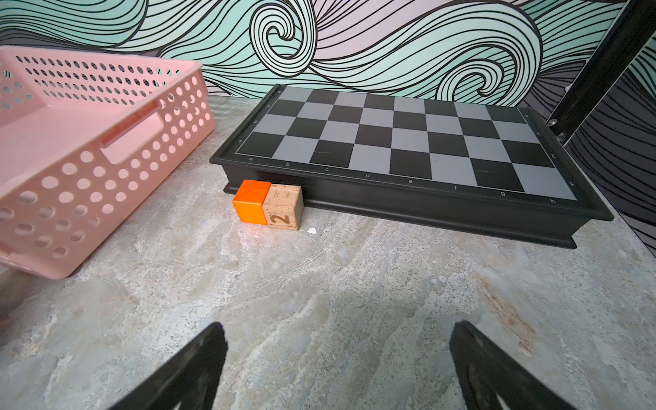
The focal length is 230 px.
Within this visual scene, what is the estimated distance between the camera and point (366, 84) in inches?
16.31

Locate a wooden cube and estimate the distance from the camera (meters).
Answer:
(284, 210), 0.205 meters

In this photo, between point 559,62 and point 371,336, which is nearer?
point 371,336

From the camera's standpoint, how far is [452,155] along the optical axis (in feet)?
0.770

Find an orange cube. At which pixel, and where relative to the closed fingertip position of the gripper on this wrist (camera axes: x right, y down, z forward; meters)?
[250,205], offset (-0.076, -0.048, 0.115)

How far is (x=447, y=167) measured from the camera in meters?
0.224

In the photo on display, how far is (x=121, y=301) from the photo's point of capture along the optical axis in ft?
0.593

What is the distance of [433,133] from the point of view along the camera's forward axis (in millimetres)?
258

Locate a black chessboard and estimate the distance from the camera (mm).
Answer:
[409, 142], 247 mm

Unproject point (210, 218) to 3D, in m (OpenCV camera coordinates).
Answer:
(-0.123, 0.014, 0.233)

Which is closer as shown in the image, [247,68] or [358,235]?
[358,235]

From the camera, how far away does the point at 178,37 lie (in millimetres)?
404

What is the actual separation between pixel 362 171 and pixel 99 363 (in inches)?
9.29

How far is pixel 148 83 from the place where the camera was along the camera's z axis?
0.326m

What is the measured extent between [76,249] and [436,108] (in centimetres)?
39.0

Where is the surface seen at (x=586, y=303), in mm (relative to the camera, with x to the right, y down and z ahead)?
(204, 75, 183)

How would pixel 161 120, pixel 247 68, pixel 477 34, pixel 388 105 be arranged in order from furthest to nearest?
pixel 247 68
pixel 477 34
pixel 388 105
pixel 161 120

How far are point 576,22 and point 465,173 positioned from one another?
1.027 ft

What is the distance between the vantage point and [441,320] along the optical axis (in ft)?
0.572

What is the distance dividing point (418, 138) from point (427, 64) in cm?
20.7
